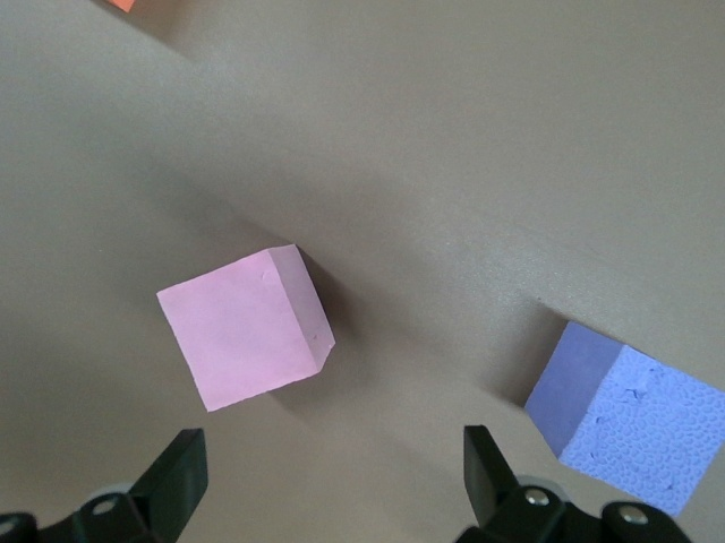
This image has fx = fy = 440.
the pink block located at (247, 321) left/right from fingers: 43mm to the left
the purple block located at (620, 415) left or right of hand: Right
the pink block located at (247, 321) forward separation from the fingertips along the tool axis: 43mm
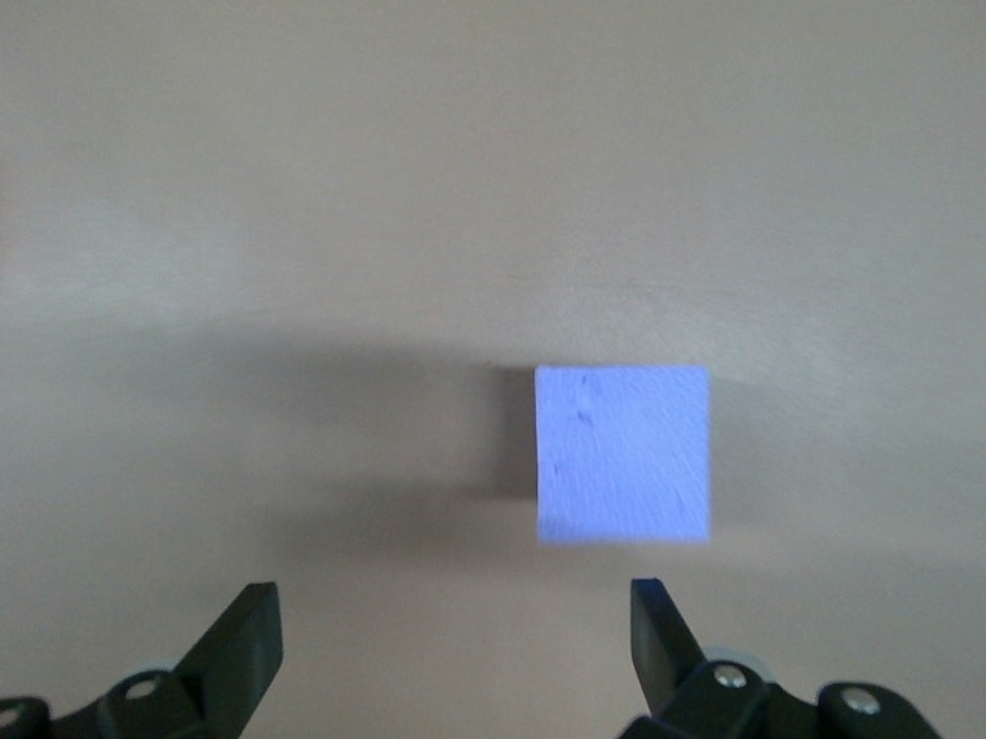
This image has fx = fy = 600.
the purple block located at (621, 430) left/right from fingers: 54mm to the right
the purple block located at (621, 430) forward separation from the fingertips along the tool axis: 43mm
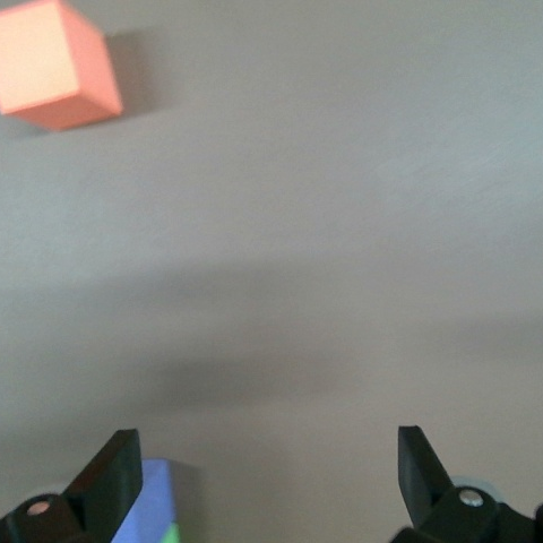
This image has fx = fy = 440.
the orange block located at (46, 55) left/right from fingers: 153mm to the left
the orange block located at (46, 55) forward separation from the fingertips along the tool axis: 143mm
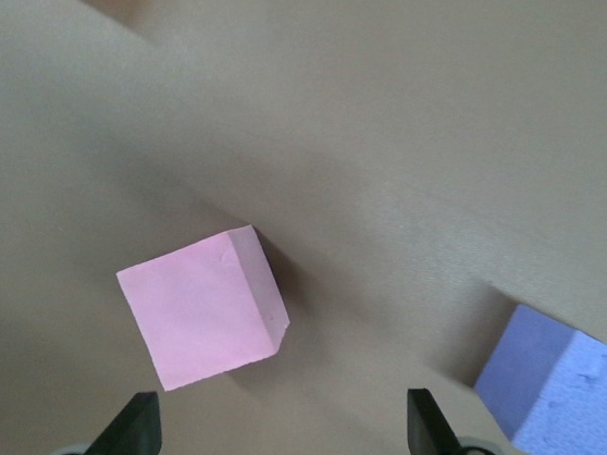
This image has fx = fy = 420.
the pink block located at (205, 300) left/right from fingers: 39mm to the left
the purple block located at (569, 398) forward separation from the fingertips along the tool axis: 22mm
